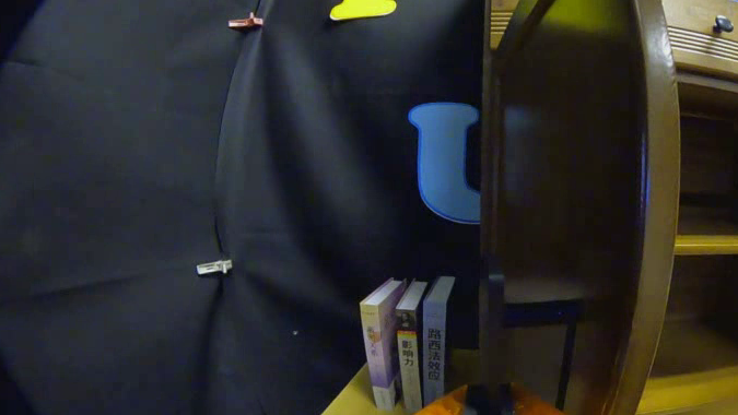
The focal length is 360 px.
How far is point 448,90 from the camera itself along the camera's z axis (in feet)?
2.48

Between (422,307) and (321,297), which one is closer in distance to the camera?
(422,307)

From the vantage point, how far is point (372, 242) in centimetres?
83.0

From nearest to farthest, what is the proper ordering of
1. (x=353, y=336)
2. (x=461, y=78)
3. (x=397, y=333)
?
(x=397, y=333), (x=461, y=78), (x=353, y=336)

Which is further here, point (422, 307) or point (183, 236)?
point (183, 236)

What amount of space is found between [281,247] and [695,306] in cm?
101.0

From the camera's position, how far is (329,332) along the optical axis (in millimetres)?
879

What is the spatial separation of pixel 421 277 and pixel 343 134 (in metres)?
0.43

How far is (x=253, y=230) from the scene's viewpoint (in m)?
0.90

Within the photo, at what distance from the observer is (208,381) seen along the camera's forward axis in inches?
31.49

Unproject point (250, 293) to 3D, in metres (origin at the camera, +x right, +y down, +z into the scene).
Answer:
(-0.339, 0.252, 0.905)

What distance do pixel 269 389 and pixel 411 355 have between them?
0.67m

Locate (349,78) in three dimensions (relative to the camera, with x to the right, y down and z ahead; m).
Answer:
(-0.068, -0.360, 0.823)

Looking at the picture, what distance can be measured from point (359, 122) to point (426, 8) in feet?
1.26

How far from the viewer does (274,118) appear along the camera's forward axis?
0.88 meters

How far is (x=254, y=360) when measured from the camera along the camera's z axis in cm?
91.5

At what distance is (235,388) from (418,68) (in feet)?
3.63

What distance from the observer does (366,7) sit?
0.81 m

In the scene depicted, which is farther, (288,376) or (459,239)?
(288,376)

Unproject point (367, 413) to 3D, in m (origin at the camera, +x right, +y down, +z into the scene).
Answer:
(-0.033, 0.410, 0.531)

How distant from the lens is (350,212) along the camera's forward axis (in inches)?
33.03

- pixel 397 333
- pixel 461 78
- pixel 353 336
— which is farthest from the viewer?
pixel 353 336

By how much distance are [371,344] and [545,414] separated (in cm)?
48.5
